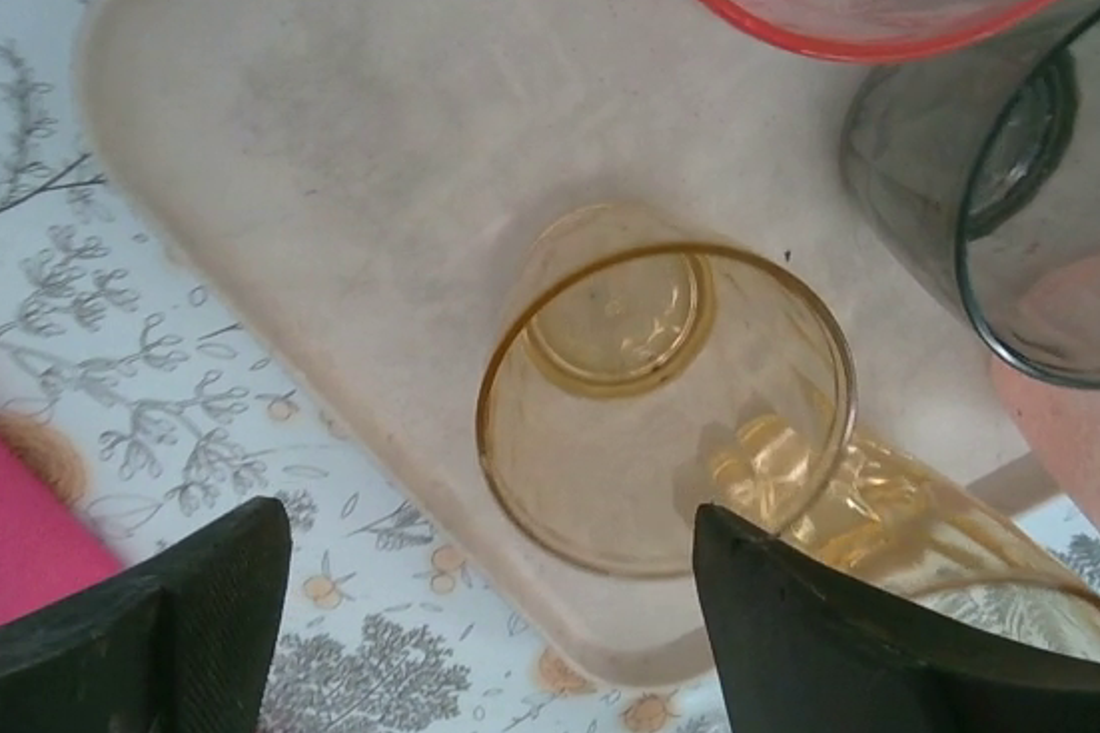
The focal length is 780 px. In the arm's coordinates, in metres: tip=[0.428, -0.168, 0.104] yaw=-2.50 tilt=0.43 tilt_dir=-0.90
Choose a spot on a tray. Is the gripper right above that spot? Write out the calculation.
Tray: pixel (352, 118)
Spot straight below the gripper: (494, 353)
Gap right in the picture ≈ -0.036 m
Gap up in the picture ≈ 0.066 m
Picture right, in the arm's axes = (cos(yaw), sin(yaw)) = (cos(-2.50), sin(-2.50)) = (-0.801, -0.598)
Picture up, in the arm's axes = (-sin(yaw), cos(yaw)) = (0.598, -0.801)
Move = gap right * picture right + gap up * picture up = -0.036 * (-0.801, -0.598) + 0.066 * (0.598, -0.801) = (0.068, -0.031) m
New position = tip + move = (0.428, -0.168) + (0.068, -0.031) = (0.496, -0.199) m
Distance to move = sqrt(0.068^2 + (-0.031)^2) = 0.075 m
Lined up (within 0.02 m)? 0.075 >= 0.02, so no
